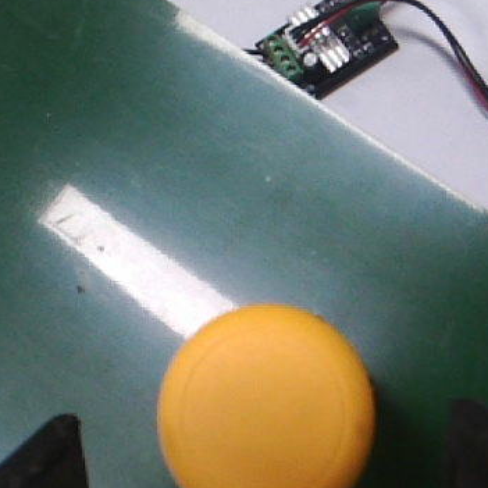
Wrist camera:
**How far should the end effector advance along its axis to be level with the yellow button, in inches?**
Projected onto the approach axis, the distance from the fingertips to the yellow button comes to 0.4 in.

